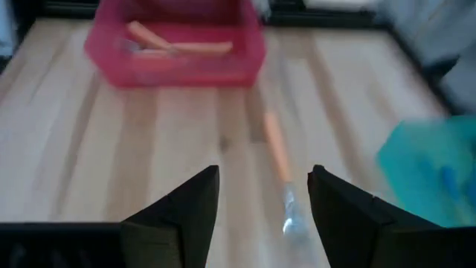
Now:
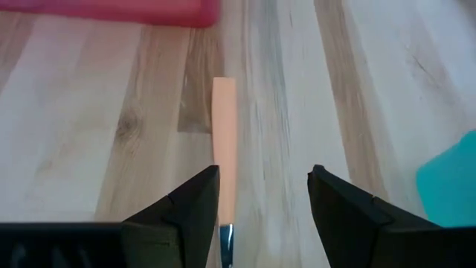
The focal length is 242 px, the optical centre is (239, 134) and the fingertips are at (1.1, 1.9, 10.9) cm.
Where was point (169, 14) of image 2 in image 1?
[230, 81]
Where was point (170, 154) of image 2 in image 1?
[249, 155]
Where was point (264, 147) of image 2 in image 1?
[296, 147]
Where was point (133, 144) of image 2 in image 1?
[229, 153]
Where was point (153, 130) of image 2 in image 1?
[237, 144]
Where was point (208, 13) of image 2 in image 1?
[250, 79]
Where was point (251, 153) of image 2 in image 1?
[290, 151]
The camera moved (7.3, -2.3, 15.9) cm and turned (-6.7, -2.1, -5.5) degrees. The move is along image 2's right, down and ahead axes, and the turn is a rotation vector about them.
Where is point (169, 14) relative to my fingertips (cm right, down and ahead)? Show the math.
In image 1: (230, 81)
Lens distortion: small
Corrected for the turn = (230, 81) rotated by (6.7, 2.1, 5.5) degrees = (245, 50)
Disparity in x = 245 - 169 = 76 px
Pixels from centre = 245 - 239 = 6 px
Depth = (focal length * move right - pixels from centre * move ahead) / disparity = (242 * 7.3 - 6 * 15.9) / 76 = (1766.6 - 95.4) / 76 = 1671.2 / 76 = 22.0 cm
Right of the camera = (x - centre x) * depth / focal length = (169 - 239) * 22.0 / 242 = -6.4 cm
Down from the camera = (y - centre y) * depth / focal length = (14 - 134) * 22.0 / 242 = -10.9 cm
Offset = (right, down, depth) - fingertips = (-6.4, -10.9, 22.0) - (1.1, 1.9, 10.9) = (-7.5, -12.8, 11.1) cm
Between the fingers? no
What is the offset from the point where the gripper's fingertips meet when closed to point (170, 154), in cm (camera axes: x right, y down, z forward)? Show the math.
In image 1: (249, 155)
Lens distortion: small
Corrected for the turn = (249, 155) rotated by (6.7, 2.1, 5.5) degrees = (257, 128)
Disparity in x = 257 - 170 = 87 px
Pixels from centre = 257 - 239 = 18 px
Depth = (focal length * move right - pixels from centre * move ahead) / disparity = (242 * 7.3 - 18 * 15.9) / 87 = (1766.6 - 286.2) / 87 = 1480.4 / 87 = 17.0 cm
Right of the camera = (x - centre x) * depth / focal length = (170 - 239) * 17.0 / 242 = -4.8 cm
Down from the camera = (y - centre y) * depth / focal length = (154 - 134) * 17.0 / 242 = 1.4 cm
Offset = (right, down, depth) - fingertips = (-4.8, 1.4, 17.0) - (1.1, 1.9, 10.9) = (-5.9, -0.5, 6.1) cm
Between the fingers? no
